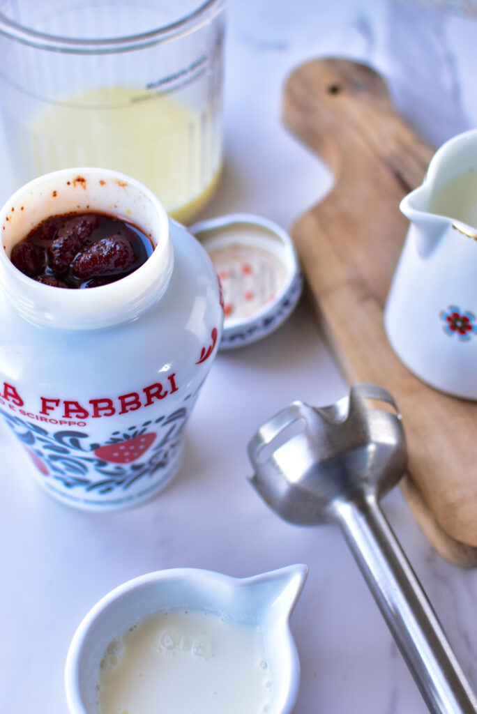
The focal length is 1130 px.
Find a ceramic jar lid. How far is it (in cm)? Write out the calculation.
Pixel: (252, 273)
Opposite edges: (238, 213), (263, 336)
Size in the image = √((263 - 238)² + (336 - 213)²) = 126 px
Real size ≈ 6.0 cm
Distance from the camera = focal length × real size / size in the image = 1130 × 6.0 / 126 = 53.8 cm
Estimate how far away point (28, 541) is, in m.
0.47
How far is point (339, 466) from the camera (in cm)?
45.3
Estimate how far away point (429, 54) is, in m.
0.66
